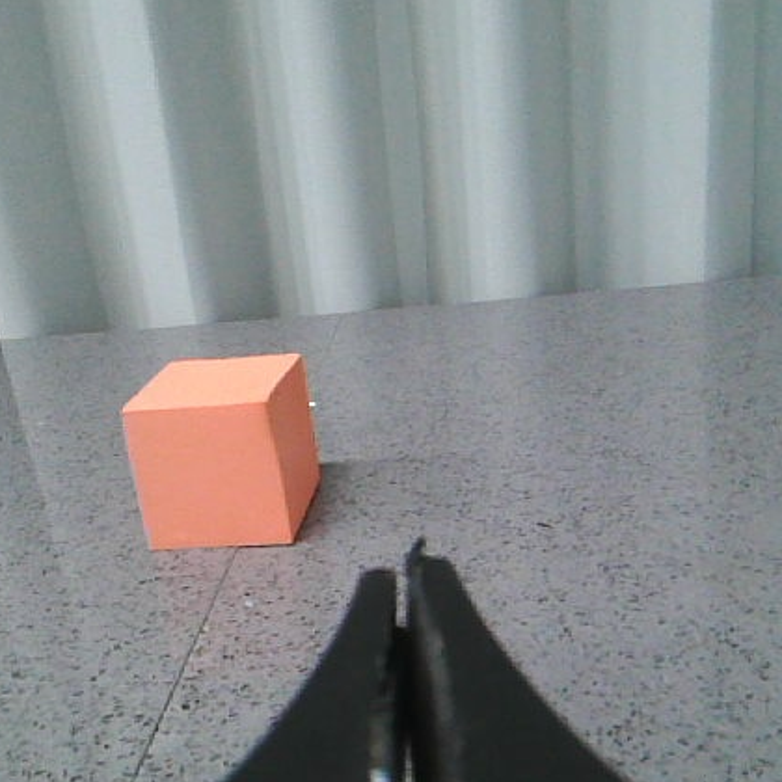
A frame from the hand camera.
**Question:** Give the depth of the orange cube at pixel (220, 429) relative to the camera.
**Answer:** 35.5 cm

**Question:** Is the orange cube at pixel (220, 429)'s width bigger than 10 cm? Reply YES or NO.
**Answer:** NO

